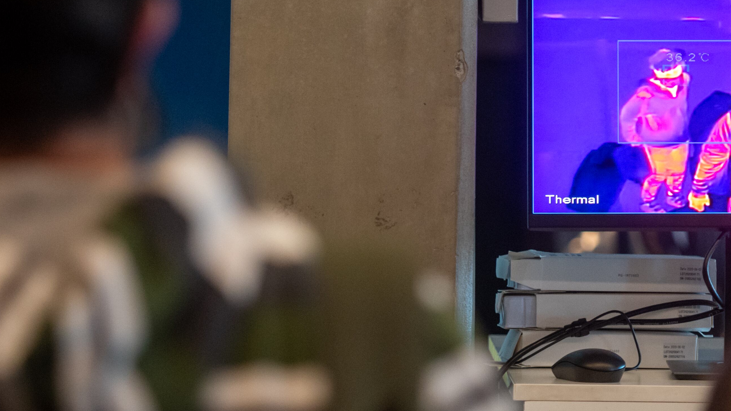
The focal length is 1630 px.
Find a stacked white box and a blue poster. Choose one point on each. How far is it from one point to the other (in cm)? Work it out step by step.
Stacked white box: pixel (598, 295), depth ~ 192.9 cm
Blue poster: pixel (174, 68), depth ~ 186.4 cm
Gap in the image plane ~ 55.6 cm
Depth gap = 192.9 - 186.4 = 6.5 cm
Distance = sqrt(gap in the image plane**2 + depth gap**2) = sqrt(55.6**2 + 6.5**2) = 56.0 cm
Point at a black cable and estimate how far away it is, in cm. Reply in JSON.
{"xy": [606, 323], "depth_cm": 191.6}
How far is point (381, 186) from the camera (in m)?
1.861
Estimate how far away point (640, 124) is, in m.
1.849
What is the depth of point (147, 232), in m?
0.916
